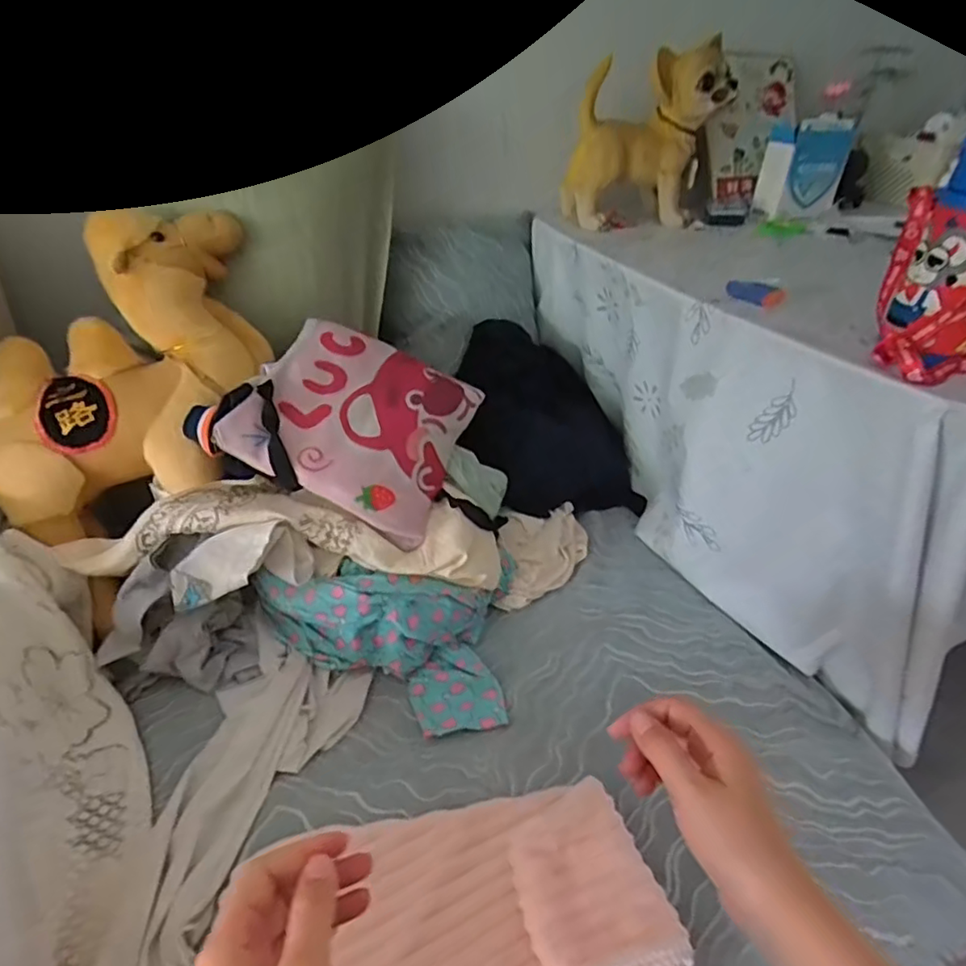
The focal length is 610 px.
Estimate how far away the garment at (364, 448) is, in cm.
70.8
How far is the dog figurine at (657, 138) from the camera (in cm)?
90.5
